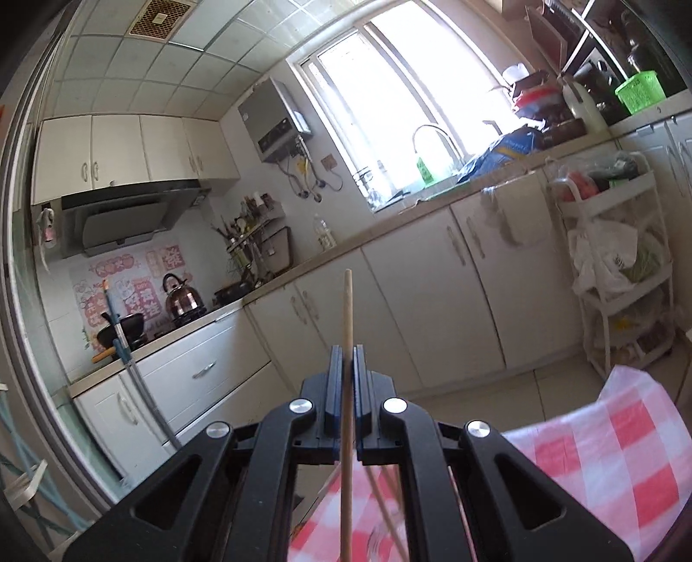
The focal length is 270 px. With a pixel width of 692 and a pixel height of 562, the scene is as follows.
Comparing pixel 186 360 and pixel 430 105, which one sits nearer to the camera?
pixel 186 360

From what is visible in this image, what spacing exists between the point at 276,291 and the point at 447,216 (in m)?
0.838

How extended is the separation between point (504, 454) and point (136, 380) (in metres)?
0.918

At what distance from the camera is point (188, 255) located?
1694 millimetres

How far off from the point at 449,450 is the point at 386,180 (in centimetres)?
161.6

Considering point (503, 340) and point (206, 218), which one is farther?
point (206, 218)

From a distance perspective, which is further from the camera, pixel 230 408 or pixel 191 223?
pixel 191 223

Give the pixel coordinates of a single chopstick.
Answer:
(347, 311)

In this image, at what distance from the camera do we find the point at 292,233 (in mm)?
1737

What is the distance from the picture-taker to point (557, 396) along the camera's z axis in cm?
66.8

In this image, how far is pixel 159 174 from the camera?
122.0 centimetres

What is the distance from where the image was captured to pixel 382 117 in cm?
138.7

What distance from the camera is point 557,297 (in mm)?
705

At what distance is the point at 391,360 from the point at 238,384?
0.747 m

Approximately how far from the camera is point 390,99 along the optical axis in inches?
52.28

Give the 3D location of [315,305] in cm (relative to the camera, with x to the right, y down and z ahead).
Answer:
(-14.5, 7.2, 117.9)

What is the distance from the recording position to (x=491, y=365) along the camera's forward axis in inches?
36.00

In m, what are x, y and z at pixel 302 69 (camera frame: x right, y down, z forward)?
(-0.340, -1.659, 1.474)
